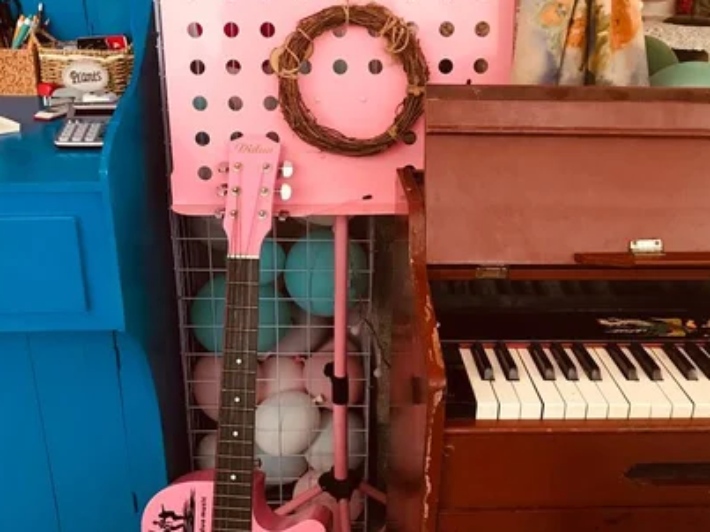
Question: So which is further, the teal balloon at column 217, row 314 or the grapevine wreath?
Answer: teal balloon

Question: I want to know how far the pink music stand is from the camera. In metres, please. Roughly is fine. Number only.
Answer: 2.1

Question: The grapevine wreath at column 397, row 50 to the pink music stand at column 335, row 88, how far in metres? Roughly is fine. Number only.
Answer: 0.1

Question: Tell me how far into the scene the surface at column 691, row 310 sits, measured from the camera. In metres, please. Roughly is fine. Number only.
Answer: 1.9

